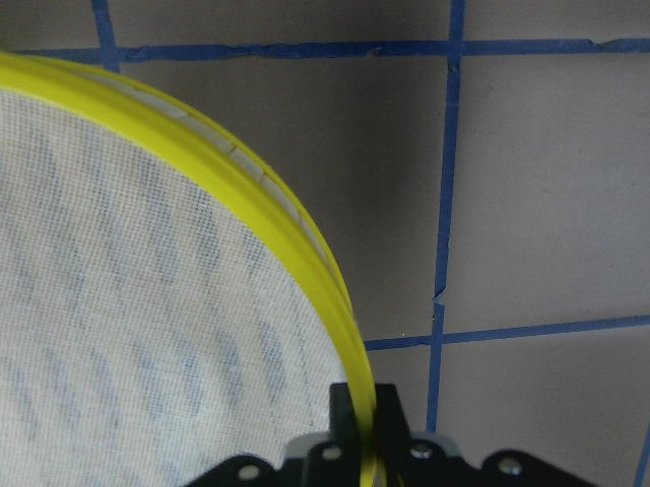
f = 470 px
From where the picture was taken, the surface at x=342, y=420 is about 13.2 cm away.
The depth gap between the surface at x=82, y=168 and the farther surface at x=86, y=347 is 2.6 cm.
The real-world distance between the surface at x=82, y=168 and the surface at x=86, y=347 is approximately 6.7 cm.
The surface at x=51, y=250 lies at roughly 15.6 cm from the camera.
